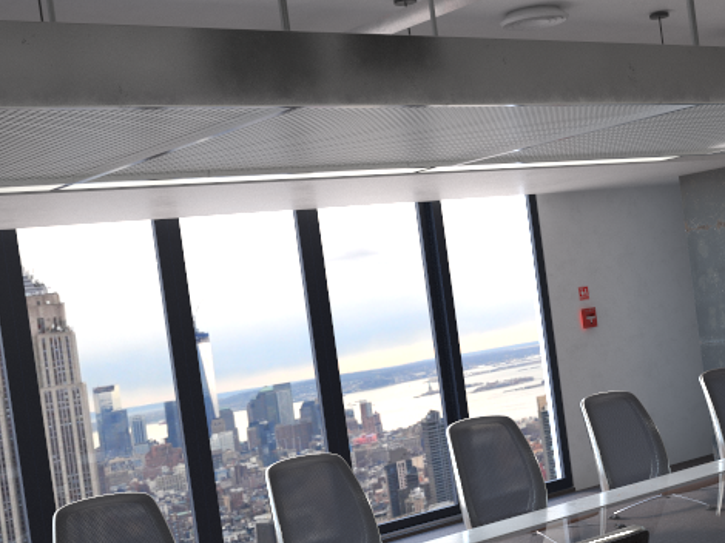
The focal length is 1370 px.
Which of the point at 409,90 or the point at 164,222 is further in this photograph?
the point at 164,222

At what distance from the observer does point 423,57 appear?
3.83 meters

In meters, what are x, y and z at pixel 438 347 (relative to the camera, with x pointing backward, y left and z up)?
(-10.88, -0.61, -0.61)

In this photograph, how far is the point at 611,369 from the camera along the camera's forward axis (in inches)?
468

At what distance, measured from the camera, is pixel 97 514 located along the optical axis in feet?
17.7

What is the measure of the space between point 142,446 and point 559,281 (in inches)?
159

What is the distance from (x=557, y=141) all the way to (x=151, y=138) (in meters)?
1.93

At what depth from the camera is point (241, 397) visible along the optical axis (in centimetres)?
981

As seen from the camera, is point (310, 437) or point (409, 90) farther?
point (310, 437)

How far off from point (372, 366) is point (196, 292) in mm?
1575

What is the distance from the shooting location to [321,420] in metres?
10.2

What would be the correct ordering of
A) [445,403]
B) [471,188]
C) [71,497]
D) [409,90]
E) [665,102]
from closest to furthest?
1. [409,90]
2. [665,102]
3. [71,497]
4. [471,188]
5. [445,403]

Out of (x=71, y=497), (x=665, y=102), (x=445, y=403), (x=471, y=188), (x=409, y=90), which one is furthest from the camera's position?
(x=445, y=403)

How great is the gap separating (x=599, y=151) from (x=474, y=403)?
5.23 meters

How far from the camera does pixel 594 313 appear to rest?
11.8 metres

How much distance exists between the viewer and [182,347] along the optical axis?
9.58 meters

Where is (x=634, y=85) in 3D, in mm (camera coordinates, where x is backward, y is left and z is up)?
(-4327, -867, 593)

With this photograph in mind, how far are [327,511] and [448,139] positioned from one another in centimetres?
183

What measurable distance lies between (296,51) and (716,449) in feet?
28.0

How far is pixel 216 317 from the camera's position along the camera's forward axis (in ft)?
32.1

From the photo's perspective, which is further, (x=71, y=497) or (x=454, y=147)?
(x=71, y=497)

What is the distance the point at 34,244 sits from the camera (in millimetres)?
9067

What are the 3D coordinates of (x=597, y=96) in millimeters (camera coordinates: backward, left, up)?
(-4223, -729, 544)
